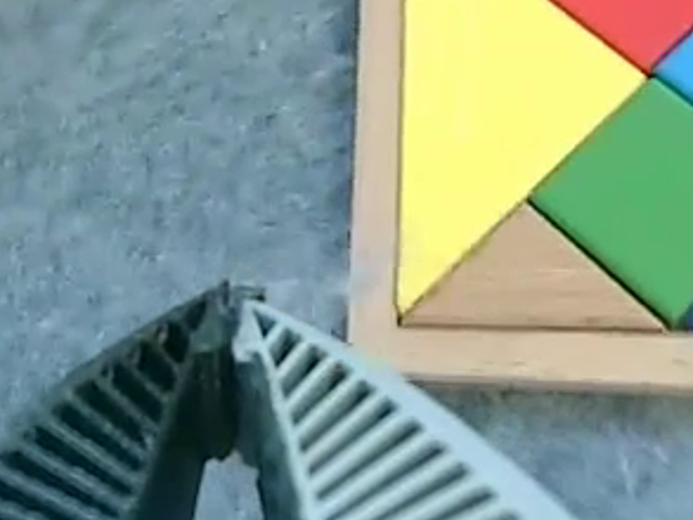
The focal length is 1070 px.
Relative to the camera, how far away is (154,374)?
0.378 feet

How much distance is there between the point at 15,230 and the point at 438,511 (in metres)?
0.165

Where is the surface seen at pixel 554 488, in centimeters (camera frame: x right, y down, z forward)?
(3.7, 4.1, 20.0)

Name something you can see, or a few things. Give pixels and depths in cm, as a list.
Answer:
- green square (668, 199): 20.1 cm
- yellow triangle (493, 98): 21.4 cm
- tan wooden triangle (526, 282): 20.2 cm

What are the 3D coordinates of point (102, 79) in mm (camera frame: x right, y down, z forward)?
(-56, -42, 242)

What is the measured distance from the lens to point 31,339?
0.740ft

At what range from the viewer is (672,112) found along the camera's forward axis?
206 mm

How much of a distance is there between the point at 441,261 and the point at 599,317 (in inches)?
1.19

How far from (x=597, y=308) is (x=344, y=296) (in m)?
0.048

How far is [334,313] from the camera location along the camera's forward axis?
0.216 metres

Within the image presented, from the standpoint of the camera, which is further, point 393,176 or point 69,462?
point 393,176

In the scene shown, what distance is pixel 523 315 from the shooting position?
0.201 m

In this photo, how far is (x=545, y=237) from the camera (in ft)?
0.669

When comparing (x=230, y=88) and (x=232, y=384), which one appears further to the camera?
(x=230, y=88)

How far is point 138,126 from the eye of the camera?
0.236 m

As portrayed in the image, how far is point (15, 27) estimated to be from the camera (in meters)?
0.249

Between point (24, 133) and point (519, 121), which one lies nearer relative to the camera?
point (519, 121)
